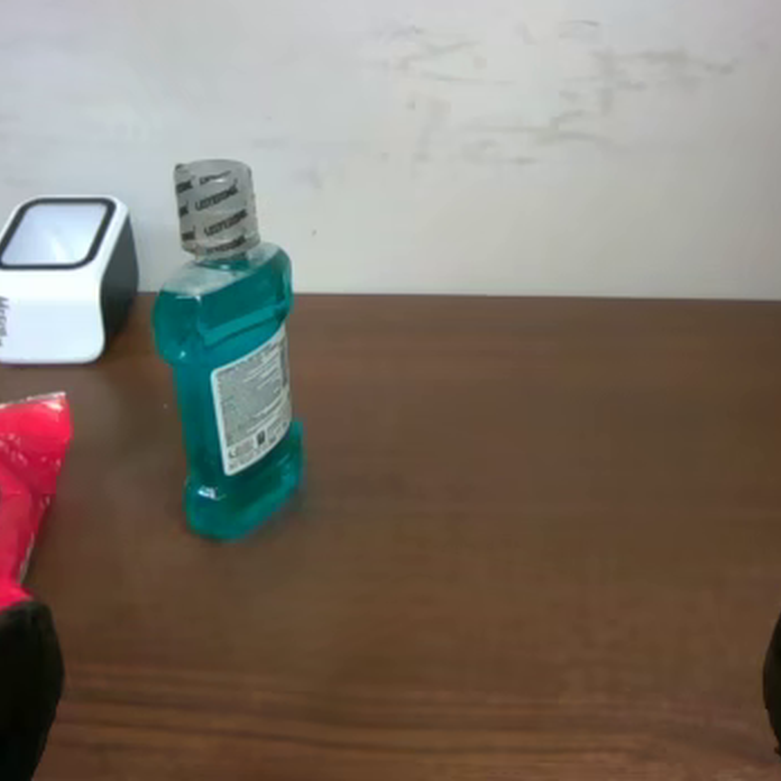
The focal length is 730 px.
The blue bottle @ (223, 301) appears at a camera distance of 30 centimetres.
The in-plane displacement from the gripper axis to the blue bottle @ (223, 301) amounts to 8 centimetres left and 3 centimetres down.
